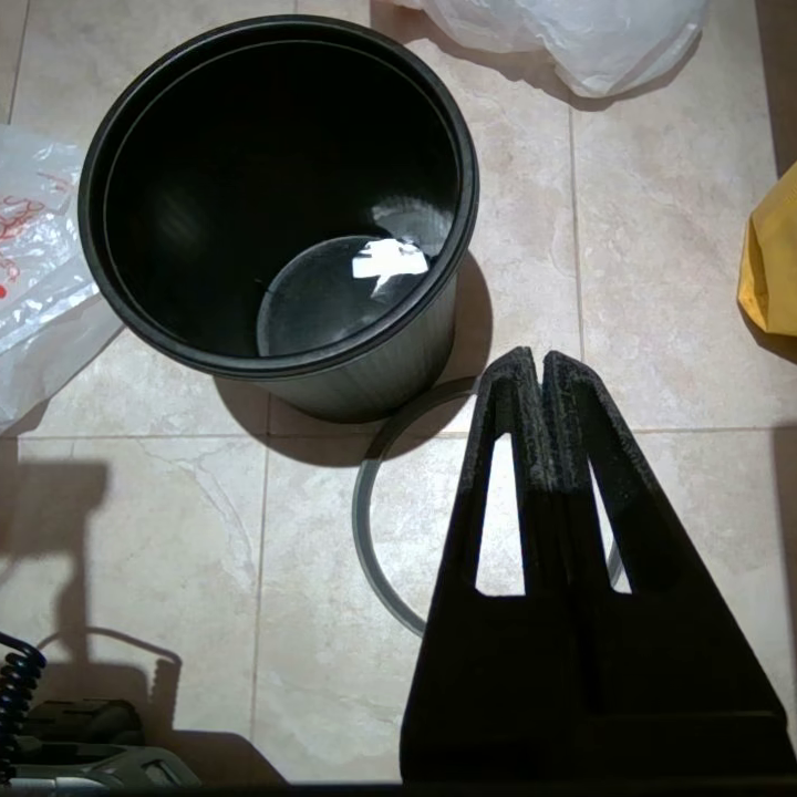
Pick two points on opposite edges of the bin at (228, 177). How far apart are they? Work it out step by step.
Physical size ≈ 26.2 cm
Edges: (98, 126), (459, 269)
Apparent size = √((459 - 98)² + (269 - 126)²) = 388 px
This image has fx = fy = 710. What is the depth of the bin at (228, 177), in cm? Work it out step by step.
Depth = focal length × physical size / apparent size = 710 × 26.2 / 388 = 47.9 cm
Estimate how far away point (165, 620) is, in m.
0.640
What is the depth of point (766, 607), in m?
0.636
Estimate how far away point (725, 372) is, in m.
0.686
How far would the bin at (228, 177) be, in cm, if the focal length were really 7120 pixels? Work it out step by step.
Depth = focal length × physical size / apparent size = 7120 × 26.2 / 388 = 480.8 cm
